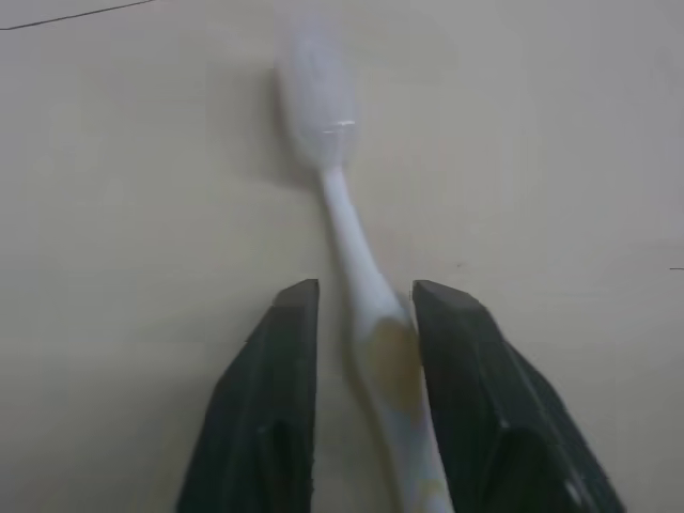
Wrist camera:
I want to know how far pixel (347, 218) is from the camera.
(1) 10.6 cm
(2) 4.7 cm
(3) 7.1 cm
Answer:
(1)
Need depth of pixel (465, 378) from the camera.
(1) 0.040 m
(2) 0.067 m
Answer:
(2)
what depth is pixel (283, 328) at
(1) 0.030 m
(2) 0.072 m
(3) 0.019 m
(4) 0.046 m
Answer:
(2)
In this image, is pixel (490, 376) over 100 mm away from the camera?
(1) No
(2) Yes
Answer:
(1)
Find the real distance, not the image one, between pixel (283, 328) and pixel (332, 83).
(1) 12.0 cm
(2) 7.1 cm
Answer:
(2)
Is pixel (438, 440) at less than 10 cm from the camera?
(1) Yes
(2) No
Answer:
(1)
